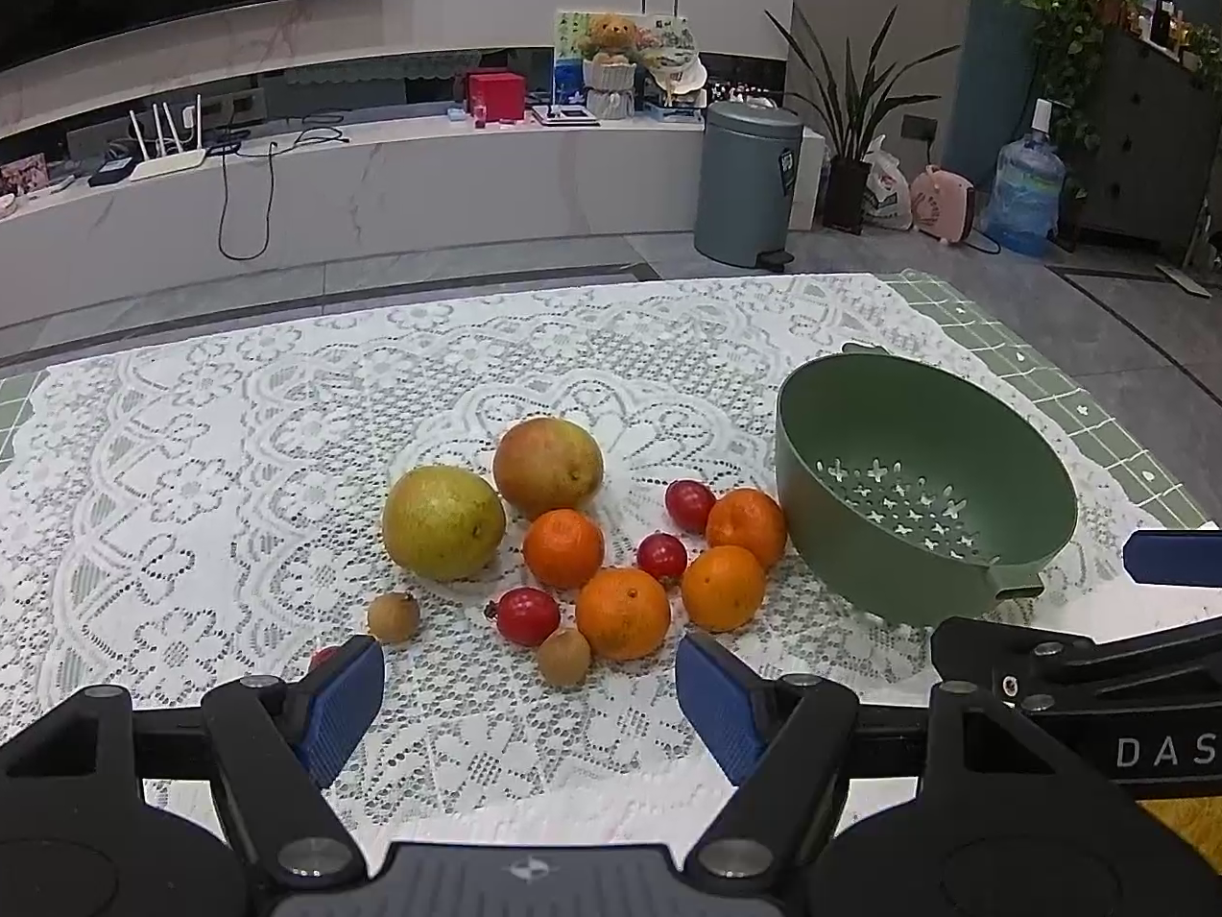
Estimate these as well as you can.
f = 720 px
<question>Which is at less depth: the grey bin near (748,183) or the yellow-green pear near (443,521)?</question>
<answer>The yellow-green pear</answer>
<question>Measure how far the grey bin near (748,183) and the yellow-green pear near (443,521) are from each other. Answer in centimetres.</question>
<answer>159.1 centimetres</answer>
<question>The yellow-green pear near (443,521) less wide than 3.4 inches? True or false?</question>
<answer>True</answer>
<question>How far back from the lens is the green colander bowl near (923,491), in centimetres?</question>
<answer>45.4 centimetres</answer>
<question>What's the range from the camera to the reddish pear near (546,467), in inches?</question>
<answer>15.9 inches</answer>
